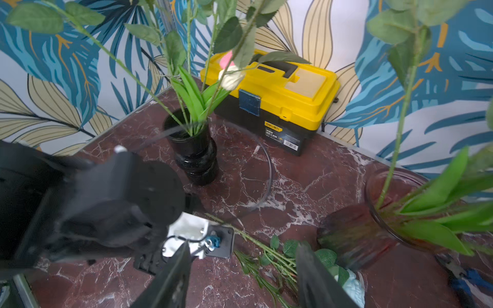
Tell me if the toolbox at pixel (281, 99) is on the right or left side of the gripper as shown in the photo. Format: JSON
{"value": "right"}
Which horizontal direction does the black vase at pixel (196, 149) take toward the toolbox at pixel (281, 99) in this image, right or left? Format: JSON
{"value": "right"}
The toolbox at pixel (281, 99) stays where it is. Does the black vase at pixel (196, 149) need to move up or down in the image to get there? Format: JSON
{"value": "up"}
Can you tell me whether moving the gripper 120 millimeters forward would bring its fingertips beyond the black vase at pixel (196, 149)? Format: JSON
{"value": false}
